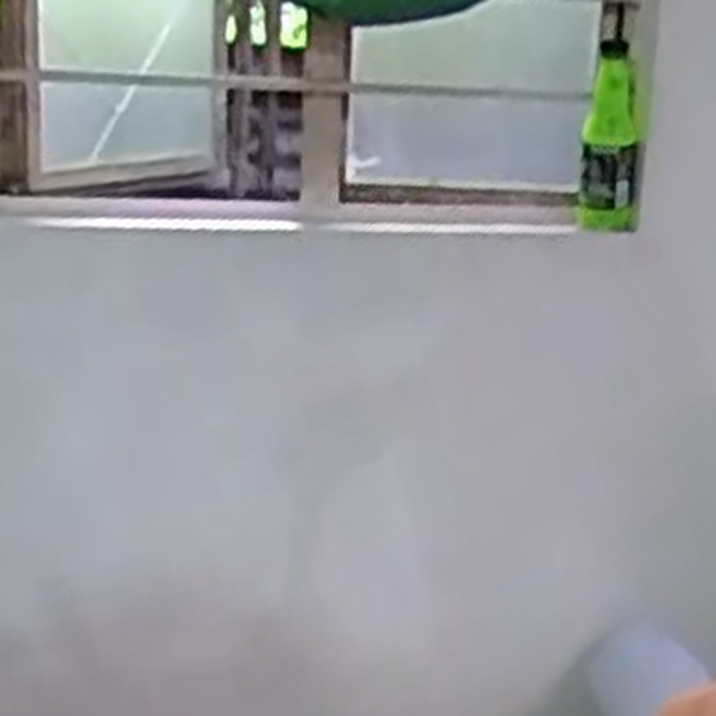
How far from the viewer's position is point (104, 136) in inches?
59.97

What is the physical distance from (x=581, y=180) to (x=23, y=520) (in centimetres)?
70.9

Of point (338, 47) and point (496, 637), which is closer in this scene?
point (338, 47)

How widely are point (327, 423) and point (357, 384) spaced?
5.6 cm

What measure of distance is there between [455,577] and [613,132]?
1.835 feet

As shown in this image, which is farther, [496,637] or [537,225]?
[496,637]

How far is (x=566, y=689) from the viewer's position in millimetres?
1702

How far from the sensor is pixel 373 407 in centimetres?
154.2

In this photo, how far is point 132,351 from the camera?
1.465 m

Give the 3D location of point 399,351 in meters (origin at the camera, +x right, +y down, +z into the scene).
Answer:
(0.046, -0.007, 1.520)

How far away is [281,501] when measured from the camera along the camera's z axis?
155.9 cm

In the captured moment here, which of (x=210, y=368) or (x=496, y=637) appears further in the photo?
(x=496, y=637)

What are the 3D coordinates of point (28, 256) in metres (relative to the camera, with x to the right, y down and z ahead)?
(-0.328, -0.101, 1.421)

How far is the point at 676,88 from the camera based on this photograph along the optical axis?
59.77 inches

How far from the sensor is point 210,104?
1591 millimetres

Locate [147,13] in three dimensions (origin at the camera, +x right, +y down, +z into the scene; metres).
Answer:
(-0.223, -0.367, 1.503)

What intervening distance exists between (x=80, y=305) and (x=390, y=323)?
321 mm

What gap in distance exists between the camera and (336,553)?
161.5 centimetres

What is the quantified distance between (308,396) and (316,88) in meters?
0.328

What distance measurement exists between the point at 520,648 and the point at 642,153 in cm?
61.3

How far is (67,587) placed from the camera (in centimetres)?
154.0
